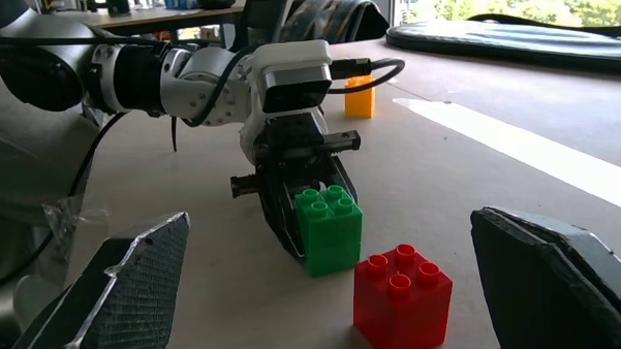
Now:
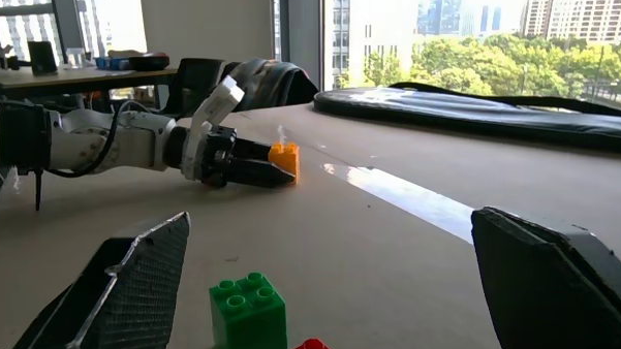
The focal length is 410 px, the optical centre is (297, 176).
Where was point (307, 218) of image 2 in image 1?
[385, 148]
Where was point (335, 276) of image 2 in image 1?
[415, 200]
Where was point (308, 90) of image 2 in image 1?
[379, 24]
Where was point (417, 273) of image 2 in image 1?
[498, 200]
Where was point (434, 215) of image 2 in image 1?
[516, 148]
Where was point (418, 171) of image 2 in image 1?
[499, 106]
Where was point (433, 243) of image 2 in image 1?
[514, 174]
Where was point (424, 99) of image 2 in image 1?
[507, 32]
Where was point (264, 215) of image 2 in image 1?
hidden
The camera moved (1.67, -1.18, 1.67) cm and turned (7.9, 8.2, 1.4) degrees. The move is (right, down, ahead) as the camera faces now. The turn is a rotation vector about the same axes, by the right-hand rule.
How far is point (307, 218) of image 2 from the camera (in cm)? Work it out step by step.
In image 1: (385, 148)
Lens distortion: small
Corrected for the turn = (385, 148) rotated by (-7.9, -8.2, -1.4) degrees = (325, 203)
Parallax in x = 325 - 307 = 18 px
Pixels from centre = 325 - 297 = 28 px
Depth = (focal length × move right - pixels from centre × move ahead) / parallax = (410 × 1.67 - 28 × 1.67) / 18 = (684.7 - 46.76) / 18 = 637.94 / 18 = 35.4 cm
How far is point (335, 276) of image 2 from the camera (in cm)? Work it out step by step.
In image 1: (415, 200)
Lens distortion: small
Corrected for the turn = (415, 200) rotated by (-7.9, -8.2, -1.4) degrees = (356, 254)
Parallax in y = 254 - 276 = -22 px
Pixels from centre = 254 - 176 = 78 px
Depth = (focal length × move down - pixels from centre × move ahead) / parallax = (410 × (-1.18) - 78 × 1.67) / (-22) = (-483.8 - 130.26) / (-22) = -614.06 / (-22) = 27.9 cm
